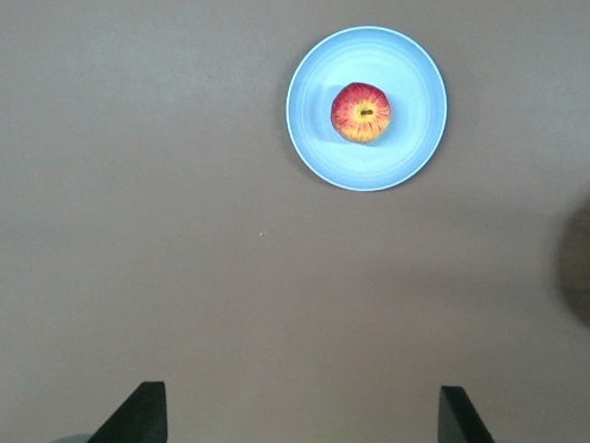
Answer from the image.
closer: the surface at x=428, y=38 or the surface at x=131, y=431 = The surface at x=131, y=431.
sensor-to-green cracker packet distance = Not in this picture.
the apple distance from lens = 21.0 inches.
